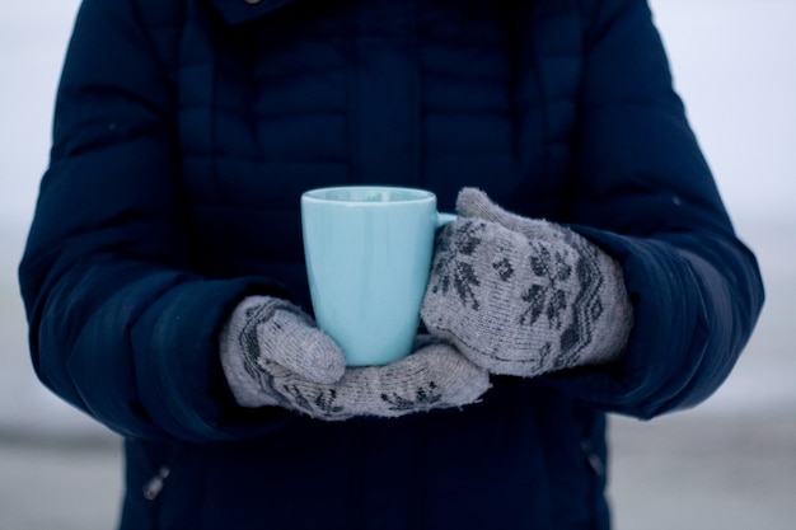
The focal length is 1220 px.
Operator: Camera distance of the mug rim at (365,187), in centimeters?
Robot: 83.5cm
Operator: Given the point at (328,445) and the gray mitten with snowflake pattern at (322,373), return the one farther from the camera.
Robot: the point at (328,445)
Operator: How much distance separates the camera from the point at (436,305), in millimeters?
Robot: 804mm
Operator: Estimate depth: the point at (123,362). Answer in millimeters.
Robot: 851mm
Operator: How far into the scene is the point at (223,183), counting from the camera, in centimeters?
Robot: 97.3cm
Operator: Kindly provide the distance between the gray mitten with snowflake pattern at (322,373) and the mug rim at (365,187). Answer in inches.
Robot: 5.5in
